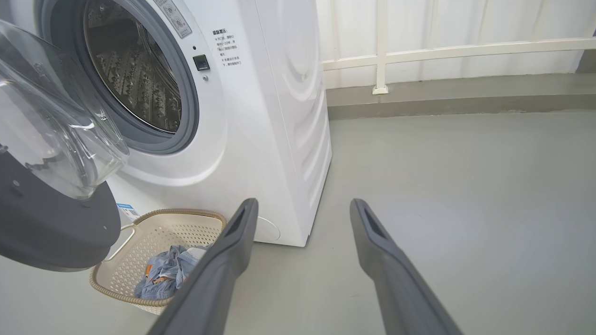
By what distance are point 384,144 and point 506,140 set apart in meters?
0.385

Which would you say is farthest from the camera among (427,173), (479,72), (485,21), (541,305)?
(479,72)

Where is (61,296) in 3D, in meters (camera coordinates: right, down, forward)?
(-0.613, 0.334, 0.573)

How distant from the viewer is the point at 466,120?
0.902 m

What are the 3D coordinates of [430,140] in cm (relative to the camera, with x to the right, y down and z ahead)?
(47.2, -9.6, 83.9)

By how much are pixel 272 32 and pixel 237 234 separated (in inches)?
13.70

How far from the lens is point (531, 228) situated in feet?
1.626

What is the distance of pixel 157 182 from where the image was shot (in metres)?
0.534

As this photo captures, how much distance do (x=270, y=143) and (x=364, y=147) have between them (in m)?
0.575

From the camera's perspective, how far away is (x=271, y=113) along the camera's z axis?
0.360 meters

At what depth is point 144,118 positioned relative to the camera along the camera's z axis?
54.2 cm

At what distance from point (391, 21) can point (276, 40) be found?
0.812m

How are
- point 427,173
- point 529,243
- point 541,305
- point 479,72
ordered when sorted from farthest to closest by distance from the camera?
point 479,72, point 427,173, point 529,243, point 541,305

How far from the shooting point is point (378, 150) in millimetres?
849

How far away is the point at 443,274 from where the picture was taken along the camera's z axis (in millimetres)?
457

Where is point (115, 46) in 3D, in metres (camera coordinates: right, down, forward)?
(-0.412, -0.274, 0.513)

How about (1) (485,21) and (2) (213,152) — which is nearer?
(2) (213,152)

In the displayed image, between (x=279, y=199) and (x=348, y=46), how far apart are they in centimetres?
85.4

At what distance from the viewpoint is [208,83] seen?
1.176 ft

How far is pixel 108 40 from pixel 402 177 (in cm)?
81.8

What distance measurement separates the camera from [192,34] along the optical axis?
12.51 inches

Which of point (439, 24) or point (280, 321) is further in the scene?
point (439, 24)
